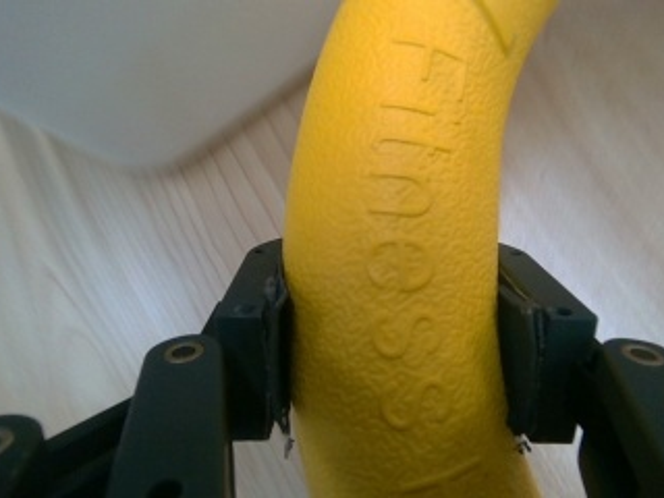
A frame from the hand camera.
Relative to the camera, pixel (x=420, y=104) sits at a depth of 2.9 inches.
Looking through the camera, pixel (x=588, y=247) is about 6.0 inches away.
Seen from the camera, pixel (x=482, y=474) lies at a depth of 2.9 inches.
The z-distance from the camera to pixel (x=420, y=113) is 2.9 inches.
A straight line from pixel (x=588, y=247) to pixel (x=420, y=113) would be 4.3 inches long.
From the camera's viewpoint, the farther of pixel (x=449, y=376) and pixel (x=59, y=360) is pixel (x=59, y=360).
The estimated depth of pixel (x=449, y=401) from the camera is 2.9 inches.
